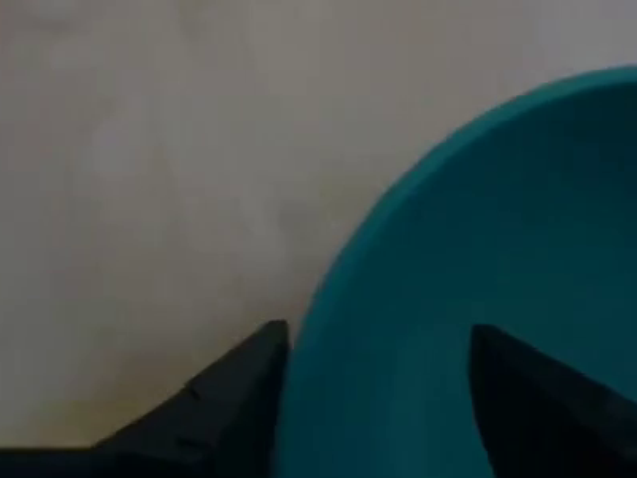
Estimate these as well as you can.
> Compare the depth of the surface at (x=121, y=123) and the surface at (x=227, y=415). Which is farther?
The surface at (x=121, y=123)
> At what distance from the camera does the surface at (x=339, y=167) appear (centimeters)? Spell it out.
Sixteen centimetres
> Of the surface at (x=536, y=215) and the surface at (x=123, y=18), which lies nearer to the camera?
The surface at (x=536, y=215)
